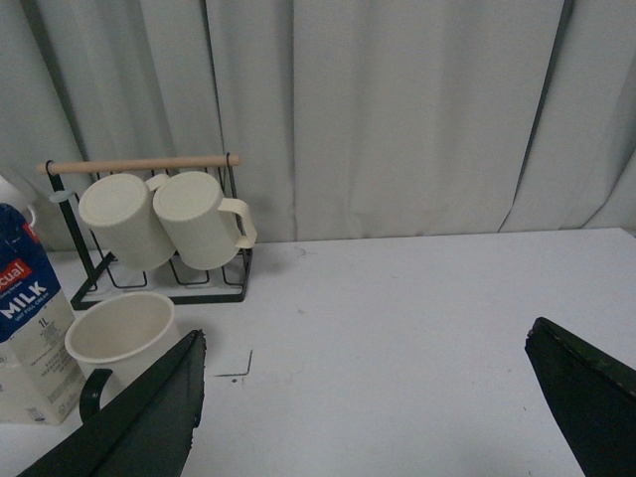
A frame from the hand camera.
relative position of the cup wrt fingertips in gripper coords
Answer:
Left 214 mm, down 229 mm, forward 232 mm.
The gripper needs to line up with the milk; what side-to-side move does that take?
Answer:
Left 255 mm.
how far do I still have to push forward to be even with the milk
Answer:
Roughly 177 mm.
